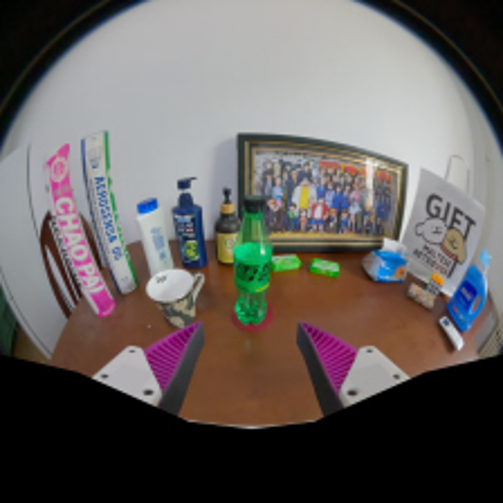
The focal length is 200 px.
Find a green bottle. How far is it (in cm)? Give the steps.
Pixel: (252, 248)
Edge pixels: (234, 260), (270, 260)
Size in pixels = 270 - 234 = 36 px
Actual size ≈ 5.4 cm
Distance = focal length × actual size / size in pixels = 200 × 5.4 / 36 = 30.0 cm
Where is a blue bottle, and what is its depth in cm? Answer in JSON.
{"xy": [187, 216], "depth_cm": 45.3}
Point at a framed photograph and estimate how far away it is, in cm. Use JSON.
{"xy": [319, 196], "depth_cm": 55.6}
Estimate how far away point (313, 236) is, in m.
0.60
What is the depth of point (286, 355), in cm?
31.8
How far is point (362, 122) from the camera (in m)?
0.48
